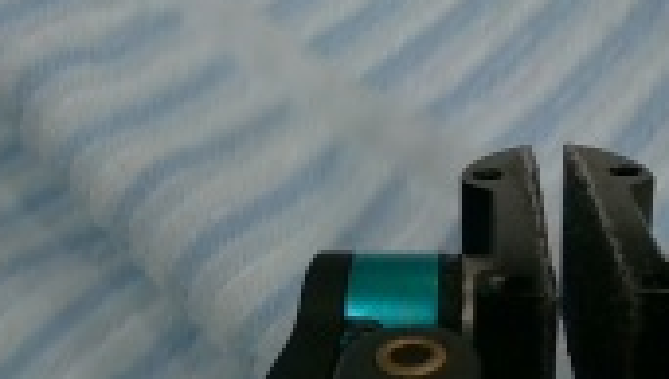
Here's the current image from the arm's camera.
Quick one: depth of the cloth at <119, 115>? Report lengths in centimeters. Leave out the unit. 18.9
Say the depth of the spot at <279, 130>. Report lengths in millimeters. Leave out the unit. 190
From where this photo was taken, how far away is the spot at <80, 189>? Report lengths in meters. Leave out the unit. 0.187
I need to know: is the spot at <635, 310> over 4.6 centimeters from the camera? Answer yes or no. yes
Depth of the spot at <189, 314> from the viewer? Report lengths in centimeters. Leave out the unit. 16.7
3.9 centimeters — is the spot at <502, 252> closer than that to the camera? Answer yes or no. no
